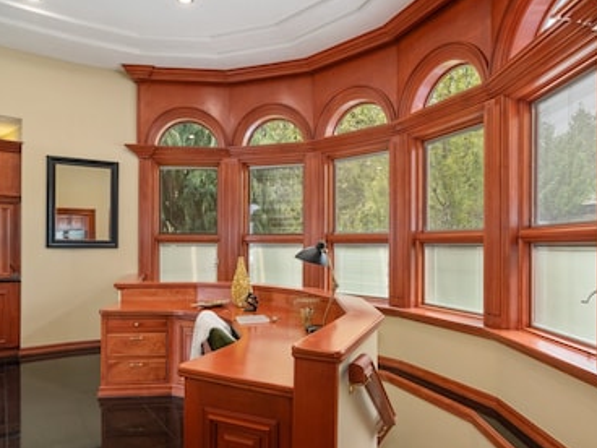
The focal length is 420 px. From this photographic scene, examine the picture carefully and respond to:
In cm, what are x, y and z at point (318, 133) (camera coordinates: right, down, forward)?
(22, -96, 470)

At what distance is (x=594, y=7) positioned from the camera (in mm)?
1907

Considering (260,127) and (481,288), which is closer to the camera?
(481,288)

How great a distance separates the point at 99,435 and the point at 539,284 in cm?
303

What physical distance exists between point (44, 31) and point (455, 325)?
4.68 metres

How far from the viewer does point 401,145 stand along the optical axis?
3884 millimetres

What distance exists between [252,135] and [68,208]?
90.1 inches

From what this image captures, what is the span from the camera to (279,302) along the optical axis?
380 centimetres

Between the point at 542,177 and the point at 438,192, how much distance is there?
107 centimetres

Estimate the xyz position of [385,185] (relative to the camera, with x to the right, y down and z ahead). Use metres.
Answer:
(0.84, -0.36, 4.17)

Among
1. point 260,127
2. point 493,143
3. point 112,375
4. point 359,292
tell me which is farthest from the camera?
point 260,127

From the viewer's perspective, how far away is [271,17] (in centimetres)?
415

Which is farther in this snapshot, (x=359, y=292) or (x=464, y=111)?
(x=359, y=292)

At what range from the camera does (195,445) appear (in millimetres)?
1776

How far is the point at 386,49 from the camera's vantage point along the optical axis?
418 cm

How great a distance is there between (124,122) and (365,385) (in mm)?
4592

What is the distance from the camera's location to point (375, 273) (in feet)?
13.9

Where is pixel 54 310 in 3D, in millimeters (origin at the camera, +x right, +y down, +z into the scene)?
(-2762, 995, 4713)

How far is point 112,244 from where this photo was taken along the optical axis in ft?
16.6

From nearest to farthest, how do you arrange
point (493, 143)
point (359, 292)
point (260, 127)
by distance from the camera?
point (493, 143) → point (359, 292) → point (260, 127)

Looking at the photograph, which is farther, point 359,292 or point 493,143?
point 359,292

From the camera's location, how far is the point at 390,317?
12.5 feet

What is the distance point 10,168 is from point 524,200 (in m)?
5.29
